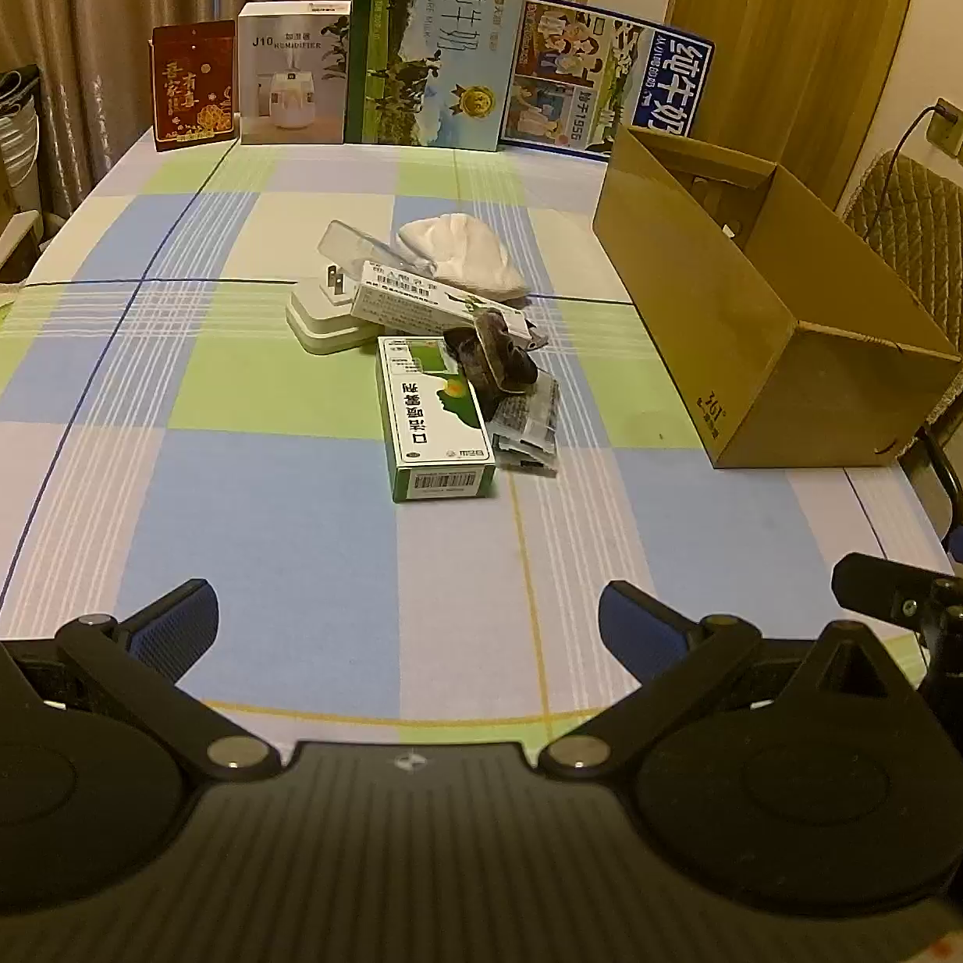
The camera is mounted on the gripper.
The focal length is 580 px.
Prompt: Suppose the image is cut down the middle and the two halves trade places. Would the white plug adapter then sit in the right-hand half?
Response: Yes.

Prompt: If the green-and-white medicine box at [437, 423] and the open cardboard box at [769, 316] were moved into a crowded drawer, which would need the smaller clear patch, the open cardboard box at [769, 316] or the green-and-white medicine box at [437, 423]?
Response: The green-and-white medicine box.

